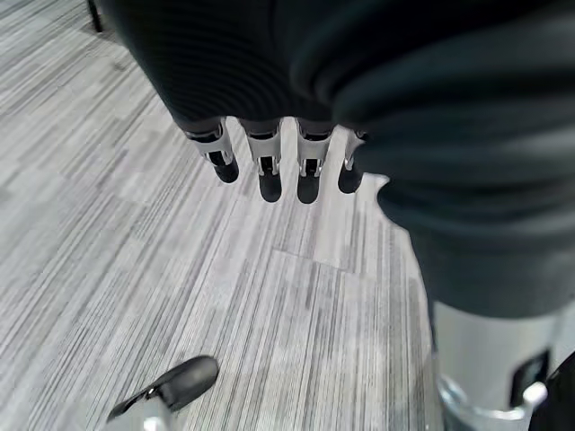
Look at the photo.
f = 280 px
(1) What depth would a depth sensor at the camera report for pixel (368,362)? In m, please. Round it.
Solution: approx. 0.61 m
(2) Distance of pixel (249,225) from the lens? In m, please. Round it.
Solution: approx. 0.67 m
(3) Need depth of pixel (72,354) from the camera. In m, please. Round it.
Solution: approx. 0.47 m
(4) Is pixel (229,101) nearer the camera than pixel (173,341), or is it the reverse?
Solution: pixel (229,101)
(5) Give me the range from the camera to pixel (359,133). In m, please. Round it.
Solution: approx. 0.08 m
(6) distance camera pixel (22,265)
In m, please. Round it.
Solution: approx. 0.50 m
